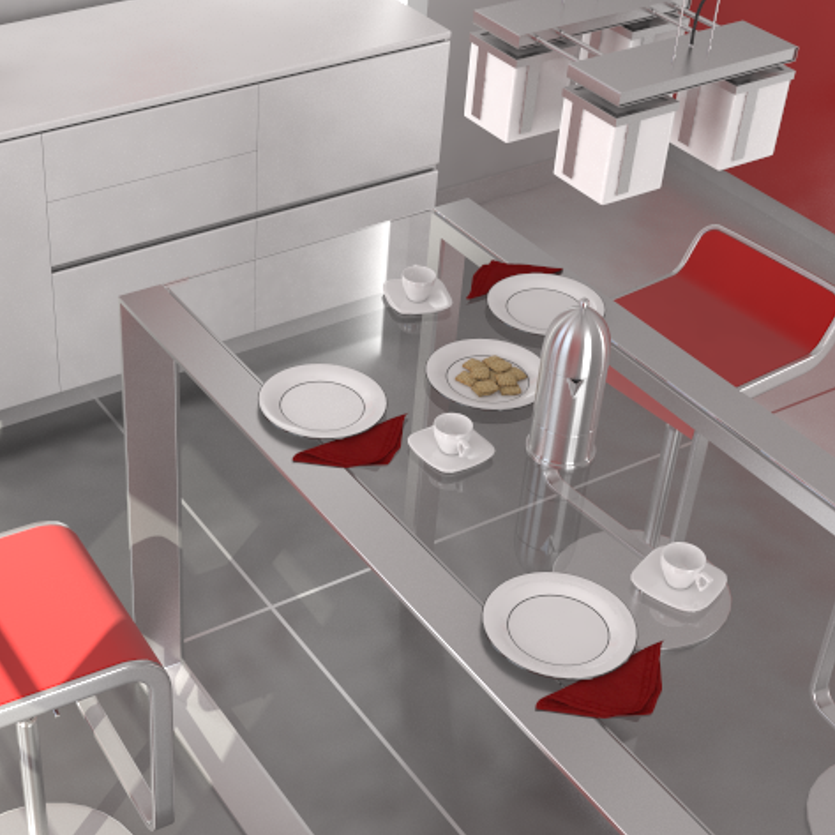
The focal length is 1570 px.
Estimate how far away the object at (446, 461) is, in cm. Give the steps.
Endpoints: (406, 443), (494, 450)
Real size: about 14.3 cm
Size in the image = sqrt((494 - 406)^2 + (450 - 443)^2) = 88 px
Distance from the camera = focal length * real size / size in the image = 1570 * 14.3 / 88 = 255.1 cm
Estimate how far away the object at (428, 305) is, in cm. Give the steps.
Endpoints: (383, 296), (452, 300)
Real size: about 12.8 cm
Size in the image = sqrt((452 - 383)^2 + (300 - 296)^2) = 69 px
Distance from the camera = focal length * real size / size in the image = 1570 * 12.8 / 69 = 291.2 cm
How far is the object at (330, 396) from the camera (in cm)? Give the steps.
Endpoints: (259, 401), (386, 401)
Real size: about 21.3 cm
Size in the image = 386 - 259 = 127 px
Distance from the camera = focal length * real size / size in the image = 1570 * 21.3 / 127 = 263.3 cm
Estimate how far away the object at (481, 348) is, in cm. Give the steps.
Endpoints: (425, 369), (537, 378)
Real size: about 19.3 cm
Size in the image = sqrt((537 - 425)^2 + (378 - 369)^2) = 112 px
Distance from the camera = focal length * real size / size in the image = 1570 * 19.3 / 112 = 270.5 cm
